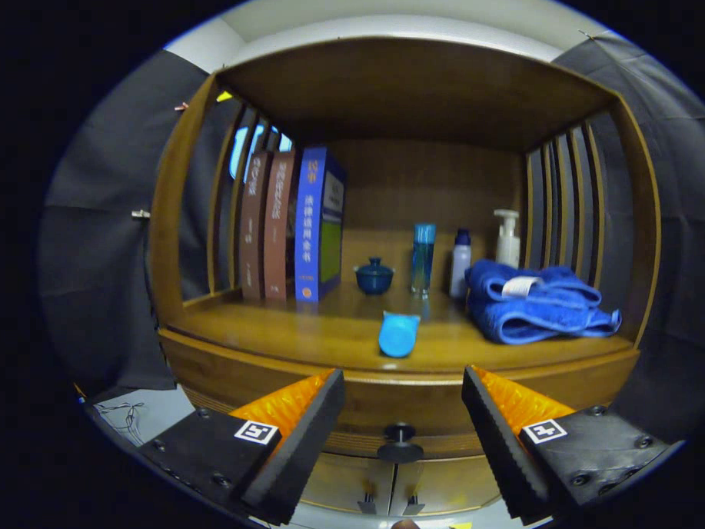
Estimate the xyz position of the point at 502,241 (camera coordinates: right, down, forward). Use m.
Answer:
(0.249, -0.048, 0.368)

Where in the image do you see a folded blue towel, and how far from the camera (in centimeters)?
(537, 294), 19.1 centimeters

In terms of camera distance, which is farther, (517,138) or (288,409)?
(517,138)

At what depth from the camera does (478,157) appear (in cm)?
44.4

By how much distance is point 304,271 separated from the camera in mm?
355

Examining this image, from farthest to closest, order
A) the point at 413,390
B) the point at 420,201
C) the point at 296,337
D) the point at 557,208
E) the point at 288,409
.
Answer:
the point at 420,201
the point at 557,208
the point at 296,337
the point at 413,390
the point at 288,409

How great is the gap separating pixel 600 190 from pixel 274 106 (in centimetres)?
50.9

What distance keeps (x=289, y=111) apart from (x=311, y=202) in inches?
8.12

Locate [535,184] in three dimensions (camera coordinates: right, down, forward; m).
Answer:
(0.363, -0.199, 0.393)

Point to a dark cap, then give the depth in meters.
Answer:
[463, 236], 0.370 meters

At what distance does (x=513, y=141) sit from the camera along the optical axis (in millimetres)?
371

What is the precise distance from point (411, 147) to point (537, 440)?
560 millimetres

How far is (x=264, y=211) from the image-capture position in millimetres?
363

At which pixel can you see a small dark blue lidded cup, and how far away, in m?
(374,276), 0.370 m

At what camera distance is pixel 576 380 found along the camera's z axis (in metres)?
0.123

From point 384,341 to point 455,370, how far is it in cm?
6.1

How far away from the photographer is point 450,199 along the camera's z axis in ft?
1.509

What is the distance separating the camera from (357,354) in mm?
195

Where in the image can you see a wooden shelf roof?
(414,85)

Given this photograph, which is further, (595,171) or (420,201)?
(420,201)

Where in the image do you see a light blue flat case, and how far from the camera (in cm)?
[398, 333], 18.5 cm

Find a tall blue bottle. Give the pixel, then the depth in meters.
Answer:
(423, 257), 0.376 meters

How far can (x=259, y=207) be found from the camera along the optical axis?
0.354 metres
